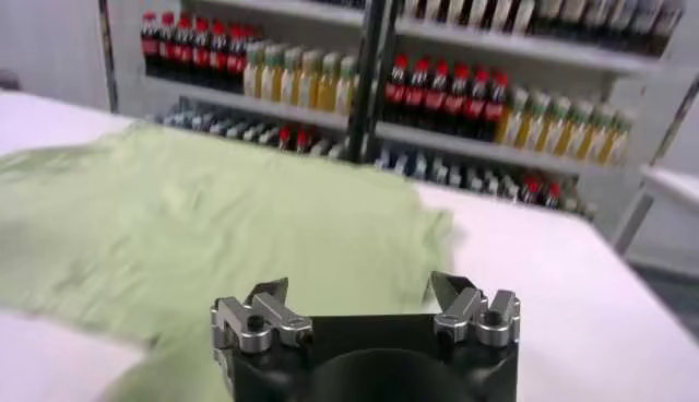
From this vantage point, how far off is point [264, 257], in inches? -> Roughly 12.8 in.
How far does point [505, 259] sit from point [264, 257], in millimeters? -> About 237 mm, straight-line.
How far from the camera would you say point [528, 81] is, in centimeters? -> 123.5 cm or so.
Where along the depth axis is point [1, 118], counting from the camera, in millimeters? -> Estimated at 494 mm.
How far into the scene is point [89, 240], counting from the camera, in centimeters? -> 31.5 cm.
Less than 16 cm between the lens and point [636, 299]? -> no
